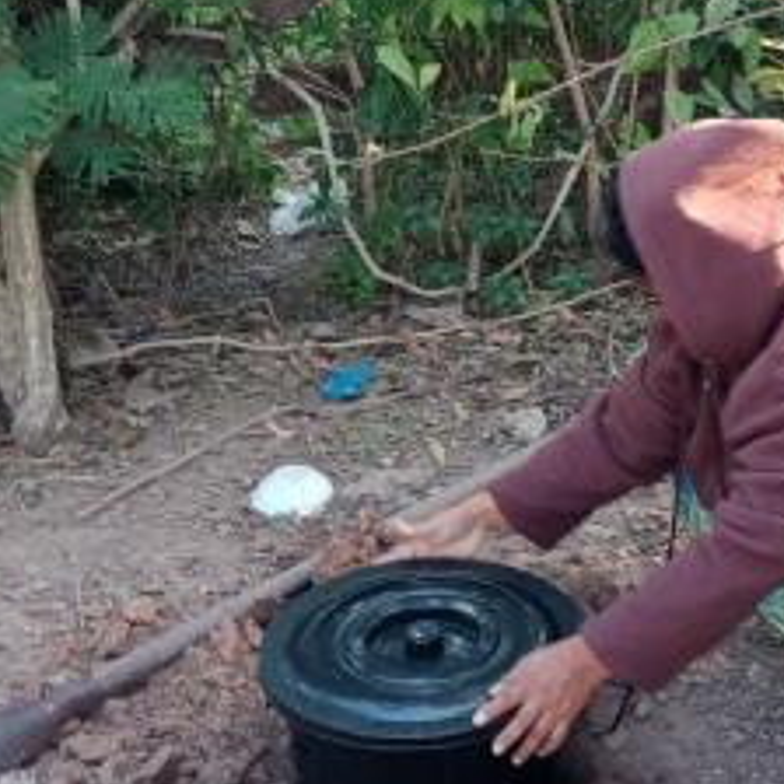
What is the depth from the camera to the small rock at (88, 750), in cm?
285.9
